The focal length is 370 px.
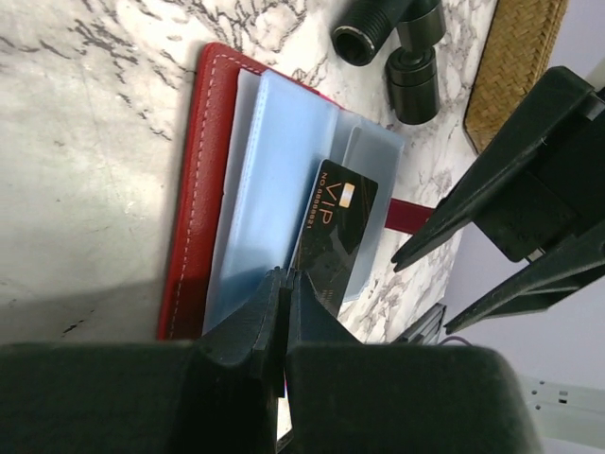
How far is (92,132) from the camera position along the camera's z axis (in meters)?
0.086

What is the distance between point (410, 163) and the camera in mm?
310

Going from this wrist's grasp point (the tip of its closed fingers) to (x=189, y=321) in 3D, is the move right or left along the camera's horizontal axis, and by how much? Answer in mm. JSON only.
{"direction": "left", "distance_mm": 32}

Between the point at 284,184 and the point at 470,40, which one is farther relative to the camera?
the point at 470,40

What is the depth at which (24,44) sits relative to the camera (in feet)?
0.232

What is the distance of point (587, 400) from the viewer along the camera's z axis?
403mm

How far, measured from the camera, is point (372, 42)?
15.0 centimetres

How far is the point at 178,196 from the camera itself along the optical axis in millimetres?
112

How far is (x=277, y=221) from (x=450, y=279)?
2.456ft

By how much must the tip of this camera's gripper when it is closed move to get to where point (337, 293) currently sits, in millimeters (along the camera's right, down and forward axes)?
(24, 14, 46)

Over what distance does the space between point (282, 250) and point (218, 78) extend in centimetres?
6.9

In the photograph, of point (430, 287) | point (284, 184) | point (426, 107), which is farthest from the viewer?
point (430, 287)

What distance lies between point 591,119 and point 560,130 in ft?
0.044

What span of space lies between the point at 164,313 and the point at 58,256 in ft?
0.126

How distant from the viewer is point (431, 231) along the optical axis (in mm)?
195

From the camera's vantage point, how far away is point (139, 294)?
4.34 inches

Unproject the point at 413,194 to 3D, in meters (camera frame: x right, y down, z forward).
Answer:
(0.100, -0.035, 0.345)

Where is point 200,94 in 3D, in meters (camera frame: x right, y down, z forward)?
(-0.029, -0.039, 0.104)

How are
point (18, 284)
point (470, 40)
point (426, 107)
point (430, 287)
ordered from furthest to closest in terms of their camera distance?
1. point (430, 287)
2. point (470, 40)
3. point (426, 107)
4. point (18, 284)

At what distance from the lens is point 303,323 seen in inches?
3.52

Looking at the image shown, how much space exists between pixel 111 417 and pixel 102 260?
77 mm

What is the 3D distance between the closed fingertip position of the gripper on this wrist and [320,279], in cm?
3.2

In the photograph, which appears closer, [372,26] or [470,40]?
[372,26]

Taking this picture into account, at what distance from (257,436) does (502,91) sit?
0.466 metres

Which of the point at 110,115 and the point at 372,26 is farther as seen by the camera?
the point at 372,26

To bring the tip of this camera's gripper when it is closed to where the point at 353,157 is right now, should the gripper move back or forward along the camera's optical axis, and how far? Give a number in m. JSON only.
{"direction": "forward", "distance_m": 0.023}

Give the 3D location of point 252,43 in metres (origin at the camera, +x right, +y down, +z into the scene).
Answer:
(-0.017, -0.061, 0.121)
